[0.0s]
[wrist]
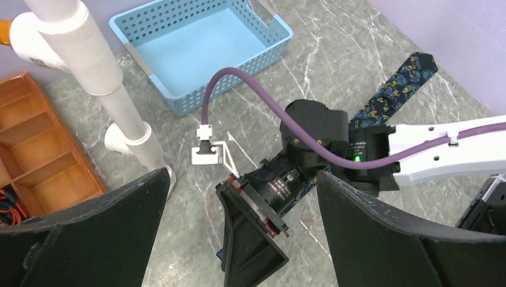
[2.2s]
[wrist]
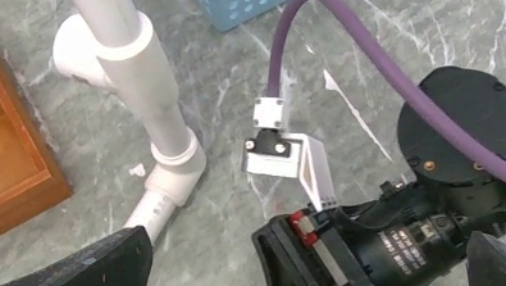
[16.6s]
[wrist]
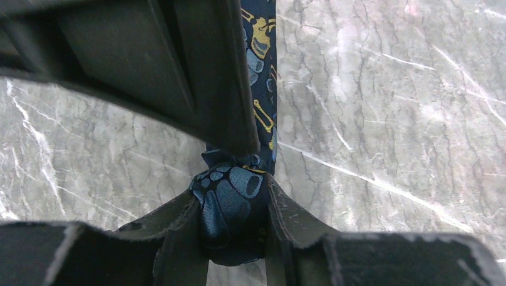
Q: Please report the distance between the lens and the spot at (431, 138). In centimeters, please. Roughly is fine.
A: Around 16 centimetres
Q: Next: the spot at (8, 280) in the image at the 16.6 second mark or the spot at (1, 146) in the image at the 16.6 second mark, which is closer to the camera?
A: The spot at (8, 280) in the image at the 16.6 second mark
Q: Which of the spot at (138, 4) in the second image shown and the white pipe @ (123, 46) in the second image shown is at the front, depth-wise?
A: The white pipe @ (123, 46) in the second image shown
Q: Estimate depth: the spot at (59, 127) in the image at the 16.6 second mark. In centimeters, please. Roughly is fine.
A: Around 16 centimetres
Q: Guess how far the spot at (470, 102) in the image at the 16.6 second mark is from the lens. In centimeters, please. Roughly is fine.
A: Around 16 centimetres
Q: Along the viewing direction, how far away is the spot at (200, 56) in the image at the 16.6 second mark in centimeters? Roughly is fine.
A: Around 8 centimetres
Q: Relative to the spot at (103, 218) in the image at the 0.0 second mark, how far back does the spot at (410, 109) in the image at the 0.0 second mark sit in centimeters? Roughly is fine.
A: Around 53 centimetres
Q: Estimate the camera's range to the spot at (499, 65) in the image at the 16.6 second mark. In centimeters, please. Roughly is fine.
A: Around 16 centimetres
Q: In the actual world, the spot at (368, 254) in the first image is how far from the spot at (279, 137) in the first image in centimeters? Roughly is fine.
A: Around 45 centimetres
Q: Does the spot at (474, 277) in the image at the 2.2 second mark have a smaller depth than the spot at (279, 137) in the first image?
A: Yes
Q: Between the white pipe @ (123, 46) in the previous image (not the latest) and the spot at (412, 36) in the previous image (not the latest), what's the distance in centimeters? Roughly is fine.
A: Around 30 centimetres
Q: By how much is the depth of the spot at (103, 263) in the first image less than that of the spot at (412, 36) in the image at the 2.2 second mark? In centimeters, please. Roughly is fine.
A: 42 centimetres
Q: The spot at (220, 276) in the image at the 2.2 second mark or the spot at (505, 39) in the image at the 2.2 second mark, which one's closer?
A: The spot at (220, 276) in the image at the 2.2 second mark
